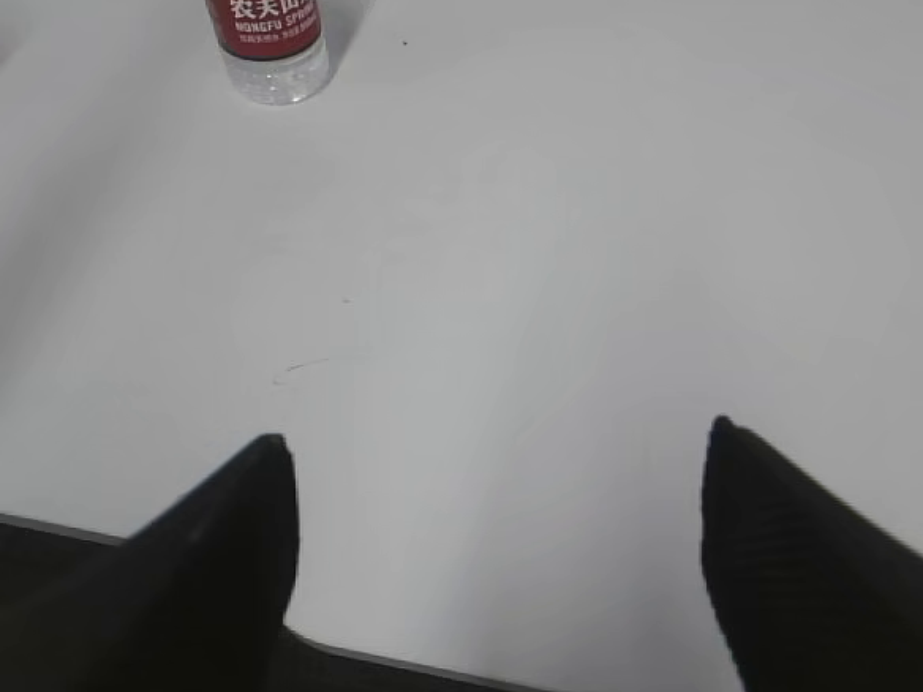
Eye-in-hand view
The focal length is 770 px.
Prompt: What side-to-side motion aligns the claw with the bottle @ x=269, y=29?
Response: 128 millimeters to the left, approximately.

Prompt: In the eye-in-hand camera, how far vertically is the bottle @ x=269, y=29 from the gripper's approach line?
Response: A correction of 38 millimeters up.

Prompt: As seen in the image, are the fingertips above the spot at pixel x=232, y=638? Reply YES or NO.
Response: YES.

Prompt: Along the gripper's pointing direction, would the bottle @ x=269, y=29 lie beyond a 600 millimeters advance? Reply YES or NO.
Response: NO

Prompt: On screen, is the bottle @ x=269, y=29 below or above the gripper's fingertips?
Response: The bottle @ x=269, y=29 appears above the gripper's fingertips in the image.

